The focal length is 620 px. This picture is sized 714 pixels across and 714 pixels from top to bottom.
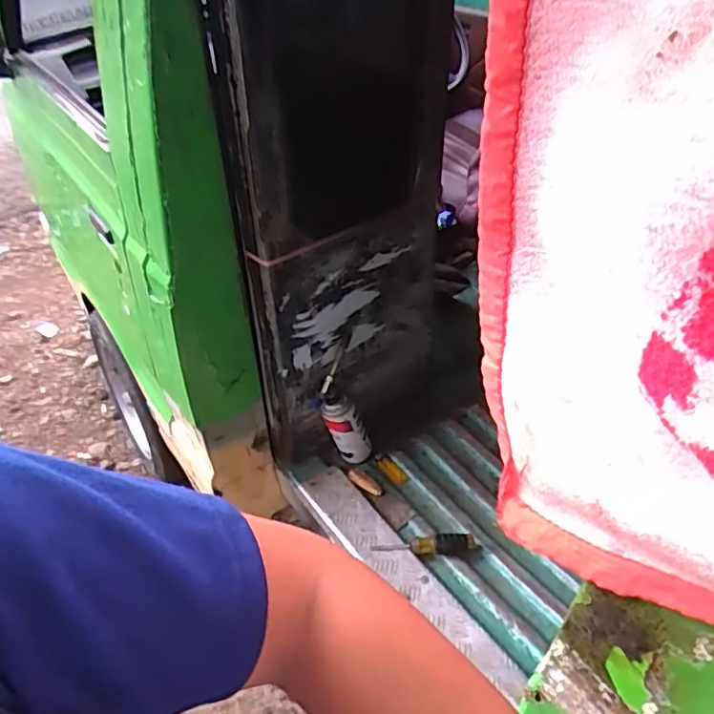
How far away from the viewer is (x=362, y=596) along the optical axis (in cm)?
32.8

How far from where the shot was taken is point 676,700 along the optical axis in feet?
1.248

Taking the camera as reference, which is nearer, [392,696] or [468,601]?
[392,696]

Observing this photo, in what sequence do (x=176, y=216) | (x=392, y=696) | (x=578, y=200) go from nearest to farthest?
(x=392, y=696)
(x=578, y=200)
(x=176, y=216)

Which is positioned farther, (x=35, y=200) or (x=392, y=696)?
(x=35, y=200)

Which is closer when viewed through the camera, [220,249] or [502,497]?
[502,497]

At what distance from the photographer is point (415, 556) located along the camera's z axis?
41.53 inches

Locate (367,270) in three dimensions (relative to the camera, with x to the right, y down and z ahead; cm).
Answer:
(1.9, -14.7, 105.8)

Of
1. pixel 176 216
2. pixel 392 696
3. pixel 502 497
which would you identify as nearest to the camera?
pixel 392 696

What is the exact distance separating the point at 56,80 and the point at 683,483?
50.34 inches

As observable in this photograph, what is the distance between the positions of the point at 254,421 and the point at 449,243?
0.625 meters

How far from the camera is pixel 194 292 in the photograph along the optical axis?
3.135ft

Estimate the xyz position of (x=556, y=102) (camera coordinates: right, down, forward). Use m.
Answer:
(0.115, -0.146, 0.355)

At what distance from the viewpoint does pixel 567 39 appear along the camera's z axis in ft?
1.107

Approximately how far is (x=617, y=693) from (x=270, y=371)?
28.91 inches

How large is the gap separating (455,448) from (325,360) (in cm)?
33.0

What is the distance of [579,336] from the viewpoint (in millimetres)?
388

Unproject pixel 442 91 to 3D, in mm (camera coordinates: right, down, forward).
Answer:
(134, -419, 976)

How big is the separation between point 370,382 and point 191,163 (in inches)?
21.75

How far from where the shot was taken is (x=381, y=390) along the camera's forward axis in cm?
126.7

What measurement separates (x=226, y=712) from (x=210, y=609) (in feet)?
4.072

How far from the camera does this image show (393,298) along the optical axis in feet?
3.750

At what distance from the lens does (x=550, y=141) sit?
0.368 meters
